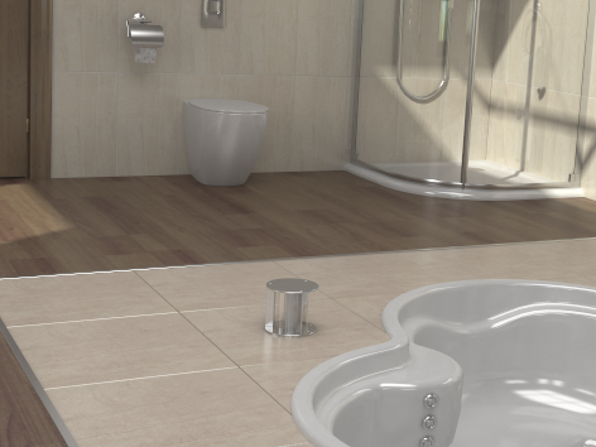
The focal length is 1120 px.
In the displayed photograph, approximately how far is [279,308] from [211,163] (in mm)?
2168

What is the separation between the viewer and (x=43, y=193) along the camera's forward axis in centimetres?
501

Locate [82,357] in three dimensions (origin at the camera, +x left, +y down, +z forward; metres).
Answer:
(0.55, 0.34, 2.96)

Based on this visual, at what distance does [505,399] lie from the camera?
12.4ft

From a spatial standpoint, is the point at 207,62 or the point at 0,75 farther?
the point at 207,62

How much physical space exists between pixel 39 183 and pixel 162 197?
607 mm

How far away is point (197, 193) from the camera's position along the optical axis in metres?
5.16

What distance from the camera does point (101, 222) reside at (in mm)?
4497

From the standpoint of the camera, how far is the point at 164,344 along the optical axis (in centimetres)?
309

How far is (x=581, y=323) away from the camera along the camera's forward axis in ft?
12.2

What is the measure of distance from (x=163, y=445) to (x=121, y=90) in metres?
3.22

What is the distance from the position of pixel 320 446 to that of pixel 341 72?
143 inches

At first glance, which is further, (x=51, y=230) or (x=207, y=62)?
(x=207, y=62)

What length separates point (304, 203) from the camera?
5.04 m

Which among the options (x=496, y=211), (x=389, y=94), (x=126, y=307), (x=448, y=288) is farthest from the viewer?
(x=389, y=94)

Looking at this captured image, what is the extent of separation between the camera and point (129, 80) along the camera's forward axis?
5410 millimetres

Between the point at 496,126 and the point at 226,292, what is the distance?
7.10ft

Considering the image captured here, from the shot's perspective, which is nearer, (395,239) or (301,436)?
(301,436)

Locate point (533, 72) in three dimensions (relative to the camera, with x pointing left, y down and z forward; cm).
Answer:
(-113, -73, 529)

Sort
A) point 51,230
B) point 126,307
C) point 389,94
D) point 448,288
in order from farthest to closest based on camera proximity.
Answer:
point 389,94 → point 51,230 → point 448,288 → point 126,307

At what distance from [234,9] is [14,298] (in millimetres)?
2507

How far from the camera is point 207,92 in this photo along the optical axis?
18.3 ft

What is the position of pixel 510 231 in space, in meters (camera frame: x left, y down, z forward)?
(-0.89, 0.04, 4.66)
